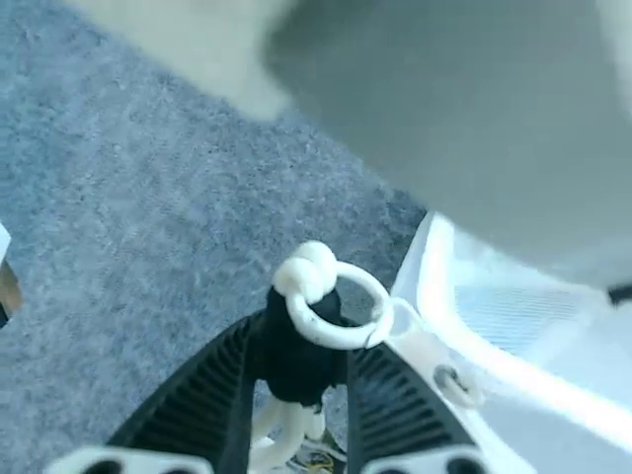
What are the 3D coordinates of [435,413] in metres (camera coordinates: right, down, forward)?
(0.021, 0.034, 0.087)

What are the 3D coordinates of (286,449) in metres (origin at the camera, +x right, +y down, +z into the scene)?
(-0.011, 0.057, 0.120)

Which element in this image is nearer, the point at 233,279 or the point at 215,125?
the point at 233,279

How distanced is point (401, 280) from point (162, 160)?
0.15 meters

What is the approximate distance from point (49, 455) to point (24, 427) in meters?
0.02

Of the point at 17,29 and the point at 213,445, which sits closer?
the point at 213,445

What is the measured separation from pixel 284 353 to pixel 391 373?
0.089 feet

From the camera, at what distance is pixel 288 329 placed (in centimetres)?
10.9

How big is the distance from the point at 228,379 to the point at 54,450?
0.13 metres

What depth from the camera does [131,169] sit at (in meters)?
0.24

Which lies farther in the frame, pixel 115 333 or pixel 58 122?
pixel 58 122

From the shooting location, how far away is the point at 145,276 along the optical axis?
21.9cm

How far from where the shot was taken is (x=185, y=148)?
0.26 m

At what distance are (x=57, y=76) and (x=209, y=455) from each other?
10.28 inches

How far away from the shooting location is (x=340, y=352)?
11.3cm

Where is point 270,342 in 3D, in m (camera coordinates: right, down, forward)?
(-0.014, 0.026, 0.112)

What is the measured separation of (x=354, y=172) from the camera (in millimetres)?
283

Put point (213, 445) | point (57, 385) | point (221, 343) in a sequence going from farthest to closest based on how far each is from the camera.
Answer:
point (57, 385)
point (221, 343)
point (213, 445)

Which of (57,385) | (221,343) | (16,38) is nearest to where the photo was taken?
(221,343)

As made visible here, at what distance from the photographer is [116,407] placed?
190mm

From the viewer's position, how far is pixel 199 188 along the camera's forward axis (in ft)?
0.82

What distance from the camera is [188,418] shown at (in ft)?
0.28

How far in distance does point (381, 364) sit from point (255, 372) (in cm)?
3.2
